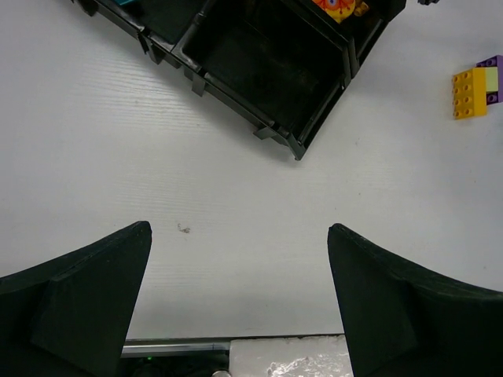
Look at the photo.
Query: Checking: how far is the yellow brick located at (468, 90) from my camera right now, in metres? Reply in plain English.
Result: Measured from the camera, the yellow brick located at (468, 90) is 0.406 m away.
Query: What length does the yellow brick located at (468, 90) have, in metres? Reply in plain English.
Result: The span of the yellow brick located at (468, 90) along its longest direction is 0.060 m.
